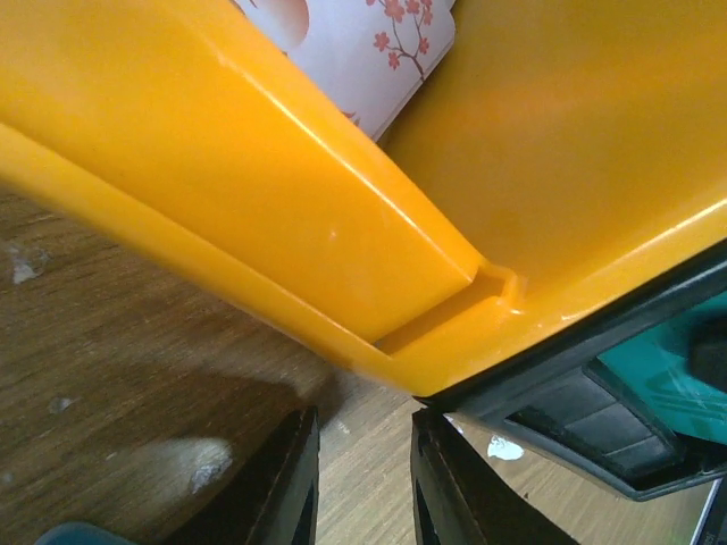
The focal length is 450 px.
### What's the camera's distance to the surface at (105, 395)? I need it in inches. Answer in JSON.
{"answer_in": 2.9}

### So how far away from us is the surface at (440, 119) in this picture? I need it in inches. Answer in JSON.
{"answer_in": 3.7}

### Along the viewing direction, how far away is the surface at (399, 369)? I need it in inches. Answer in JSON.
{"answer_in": 2.6}

